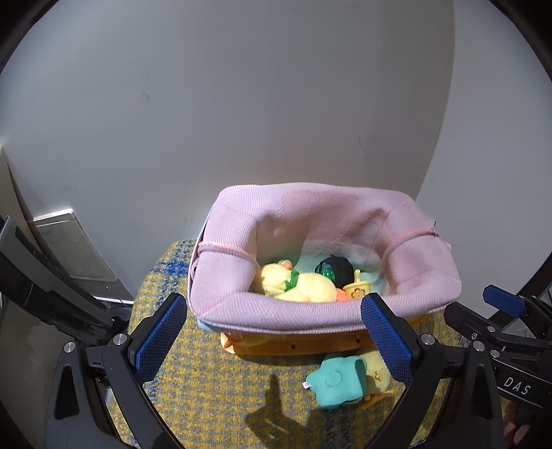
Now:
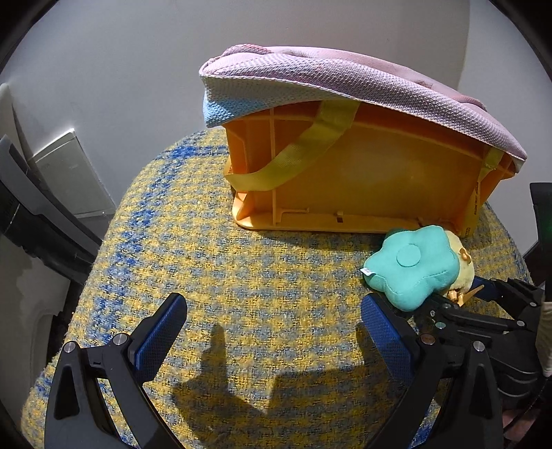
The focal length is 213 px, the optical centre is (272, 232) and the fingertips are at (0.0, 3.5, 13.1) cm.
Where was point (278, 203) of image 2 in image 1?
[250, 340]
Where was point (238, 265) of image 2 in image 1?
[227, 376]
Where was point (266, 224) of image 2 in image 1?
[243, 352]
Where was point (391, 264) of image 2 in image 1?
[321, 382]
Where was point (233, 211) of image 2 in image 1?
[221, 339]
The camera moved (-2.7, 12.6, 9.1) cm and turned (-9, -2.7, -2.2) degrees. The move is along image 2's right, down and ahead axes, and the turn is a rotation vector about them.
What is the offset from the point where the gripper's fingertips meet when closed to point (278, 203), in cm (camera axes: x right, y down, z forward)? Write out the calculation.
Same point in image 1: (250, 340)
Lens distortion: too large to triangulate
Estimated depth ≈ 18.8 cm
Right of the camera = (x - centre x) * depth / focal length = (278 - 272) * 18.8 / 213 = 0.5 cm
Down from the camera = (y - centre y) * depth / focal length = (203 - 232) * 18.8 / 213 = -2.6 cm
Offset = (right, down, depth) - fingertips = (0.5, -2.6, 18.8) - (0.0, 3.5, 13.1) = (0.5, -6.1, 5.7) cm
Between the fingers? no
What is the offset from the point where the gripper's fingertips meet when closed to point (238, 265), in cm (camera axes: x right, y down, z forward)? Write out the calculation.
Same point in image 1: (227, 376)
Lens distortion: too large to triangulate
Estimated depth ≈ 17.6 cm
Right of the camera = (x - centre x) * depth / focal length = (238 - 272) * 17.6 / 213 = -2.8 cm
Down from the camera = (y - centre y) * depth / focal length = (265 - 232) * 17.6 / 213 = 2.7 cm
Offset = (right, down, depth) - fingertips = (-2.8, 2.7, 17.6) - (0.0, 3.5, 13.1) = (-2.8, -0.8, 4.5) cm
Between the fingers? no
